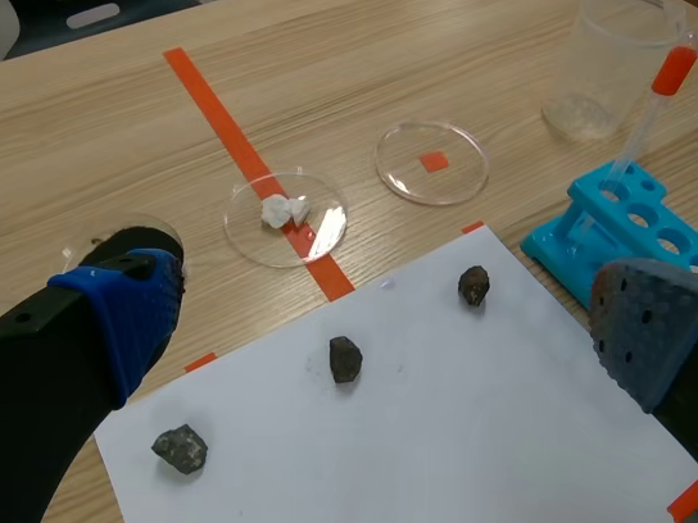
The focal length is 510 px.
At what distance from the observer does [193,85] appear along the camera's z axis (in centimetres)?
45.0

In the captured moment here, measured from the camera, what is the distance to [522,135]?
17.13 inches

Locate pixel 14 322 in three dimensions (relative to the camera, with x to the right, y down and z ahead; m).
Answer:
(-0.052, 0.009, 0.075)

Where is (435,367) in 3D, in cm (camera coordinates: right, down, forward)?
(5.3, 6.5, 31.0)

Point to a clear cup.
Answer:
(613, 69)

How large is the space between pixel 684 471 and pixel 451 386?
0.439ft

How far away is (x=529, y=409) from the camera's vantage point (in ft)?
0.977

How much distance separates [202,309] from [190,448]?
0.308 feet

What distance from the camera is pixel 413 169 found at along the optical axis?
40.4cm

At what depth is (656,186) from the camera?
0.309 metres

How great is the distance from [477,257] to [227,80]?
27.7cm

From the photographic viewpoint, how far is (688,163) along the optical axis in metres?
0.426

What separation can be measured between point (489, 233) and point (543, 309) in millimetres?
67

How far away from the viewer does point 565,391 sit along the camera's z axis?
0.305 metres

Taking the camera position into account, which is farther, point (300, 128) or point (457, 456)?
point (300, 128)

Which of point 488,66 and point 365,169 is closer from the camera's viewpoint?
point 365,169

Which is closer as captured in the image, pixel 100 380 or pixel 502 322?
pixel 100 380

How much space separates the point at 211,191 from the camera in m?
0.381
